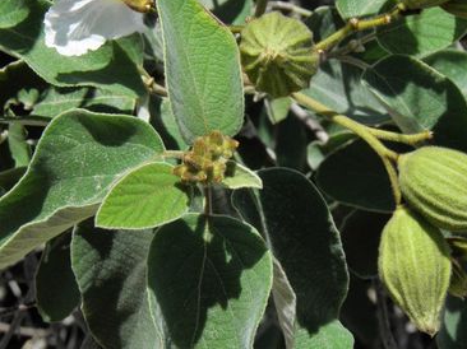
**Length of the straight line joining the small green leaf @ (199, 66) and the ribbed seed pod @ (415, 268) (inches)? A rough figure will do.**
3

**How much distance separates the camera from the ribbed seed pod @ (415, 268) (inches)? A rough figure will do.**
13

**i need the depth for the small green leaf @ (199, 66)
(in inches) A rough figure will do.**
13

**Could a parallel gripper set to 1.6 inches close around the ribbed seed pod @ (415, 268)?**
Yes.

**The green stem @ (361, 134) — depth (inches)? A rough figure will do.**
14

